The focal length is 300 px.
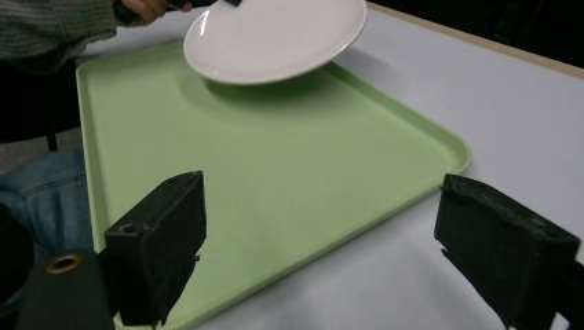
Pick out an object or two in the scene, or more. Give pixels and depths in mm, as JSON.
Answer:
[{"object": "plate", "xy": [276, 37], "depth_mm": 341}, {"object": "tray", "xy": [276, 179], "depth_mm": 233}]

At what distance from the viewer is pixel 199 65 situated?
0.325 metres

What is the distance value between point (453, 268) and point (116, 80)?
15.78 inches

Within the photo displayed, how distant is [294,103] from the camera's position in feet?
1.025

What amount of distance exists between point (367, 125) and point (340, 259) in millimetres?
140

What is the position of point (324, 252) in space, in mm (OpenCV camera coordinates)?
(20, 53, 181)

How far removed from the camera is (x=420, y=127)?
26.9 centimetres

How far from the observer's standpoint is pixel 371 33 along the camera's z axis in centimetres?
45.8

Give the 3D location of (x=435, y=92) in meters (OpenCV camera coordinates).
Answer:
(0.158, -0.079, 0.326)

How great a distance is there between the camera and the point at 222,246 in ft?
0.627

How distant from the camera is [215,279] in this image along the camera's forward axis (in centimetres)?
17.5

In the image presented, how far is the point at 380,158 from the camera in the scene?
0.805 ft

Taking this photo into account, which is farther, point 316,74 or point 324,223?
point 316,74

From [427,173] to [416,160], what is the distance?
16 mm

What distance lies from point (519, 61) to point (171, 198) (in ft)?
1.508

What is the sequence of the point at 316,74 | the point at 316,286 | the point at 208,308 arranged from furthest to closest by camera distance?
the point at 316,74, the point at 316,286, the point at 208,308

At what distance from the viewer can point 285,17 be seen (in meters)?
0.353

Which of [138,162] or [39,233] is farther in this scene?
[39,233]
